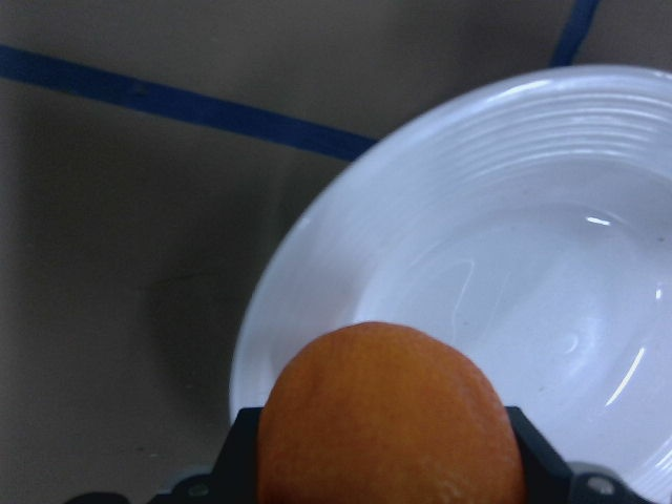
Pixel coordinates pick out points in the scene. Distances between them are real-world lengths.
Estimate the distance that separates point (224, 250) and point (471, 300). 9.9 cm
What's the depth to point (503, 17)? 16.7 cm
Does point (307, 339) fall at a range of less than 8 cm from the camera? no
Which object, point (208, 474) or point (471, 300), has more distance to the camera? point (471, 300)
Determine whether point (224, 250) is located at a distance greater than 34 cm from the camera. no
